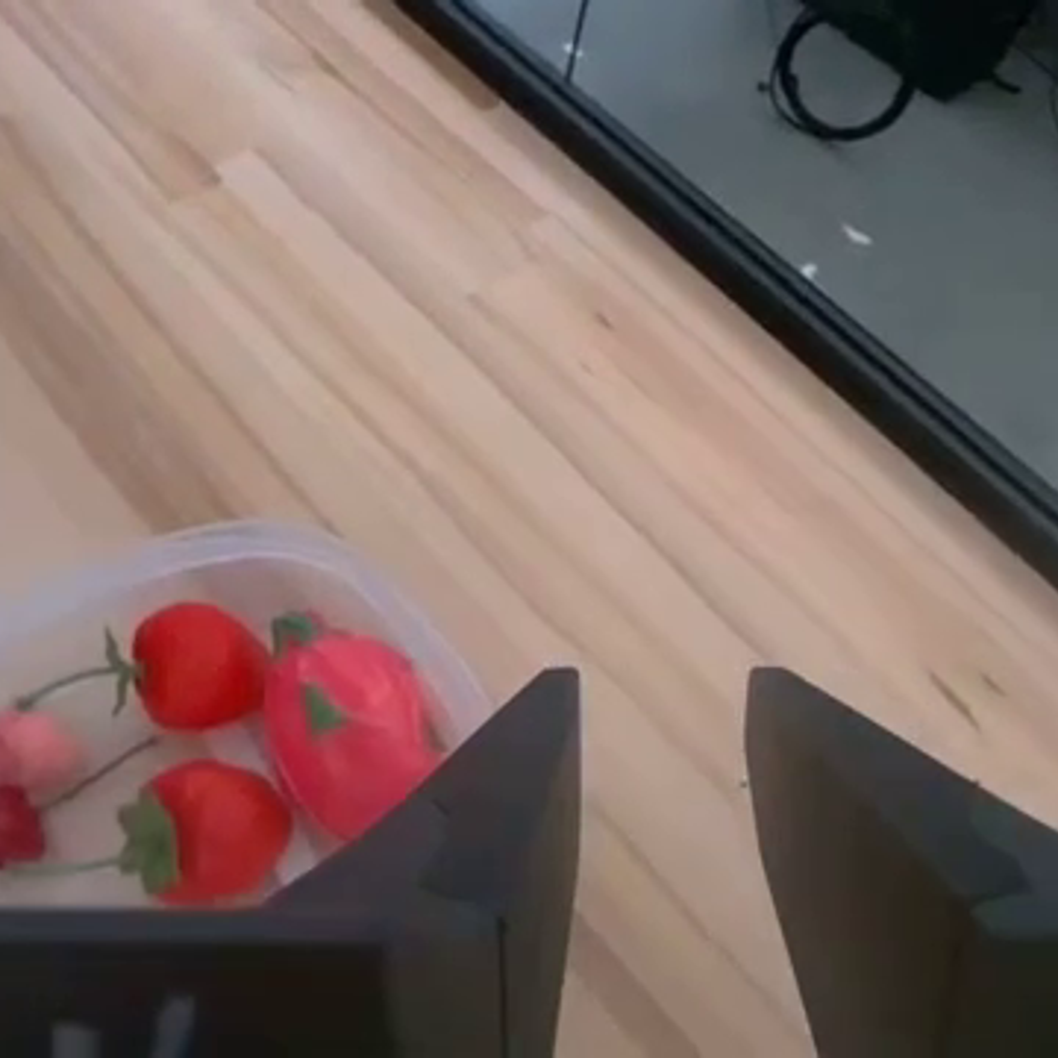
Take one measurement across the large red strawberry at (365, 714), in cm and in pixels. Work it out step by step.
Physical span ≈ 4.5 cm
Endpoints: (268, 740), (424, 699)
Span in pixels = √((424 − 268)² + (740 − 699)²) = 161 px
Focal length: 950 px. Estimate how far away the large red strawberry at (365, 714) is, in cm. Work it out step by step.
Depth = focal length × physical span / span in pixels = 950 × 4.5 / 161 = 26.6 cm
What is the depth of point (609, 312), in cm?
43.8
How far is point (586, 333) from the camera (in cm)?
42.8
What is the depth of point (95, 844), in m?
0.277
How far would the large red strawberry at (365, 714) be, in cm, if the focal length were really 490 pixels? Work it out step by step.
Depth = focal length × physical span / span in pixels = 490 × 4.5 / 161 = 13.7 cm
